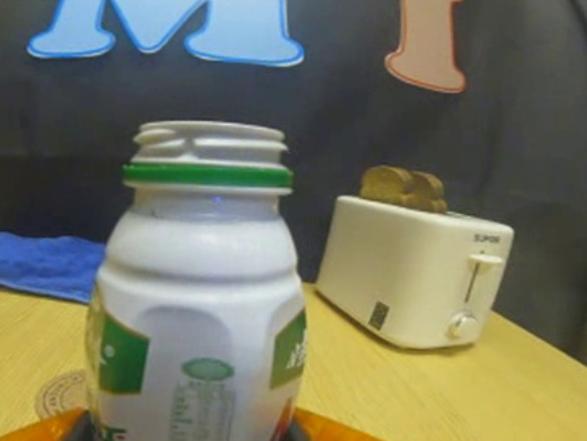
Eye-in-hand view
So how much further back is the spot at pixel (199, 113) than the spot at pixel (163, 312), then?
455 mm

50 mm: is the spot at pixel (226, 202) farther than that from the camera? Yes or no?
yes

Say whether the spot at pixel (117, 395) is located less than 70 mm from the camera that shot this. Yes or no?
no

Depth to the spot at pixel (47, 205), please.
524 mm

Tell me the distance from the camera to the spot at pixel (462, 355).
389 mm

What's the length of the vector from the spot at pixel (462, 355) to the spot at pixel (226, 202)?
370 mm

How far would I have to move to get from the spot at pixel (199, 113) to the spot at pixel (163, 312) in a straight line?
497 mm

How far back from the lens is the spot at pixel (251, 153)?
104 mm

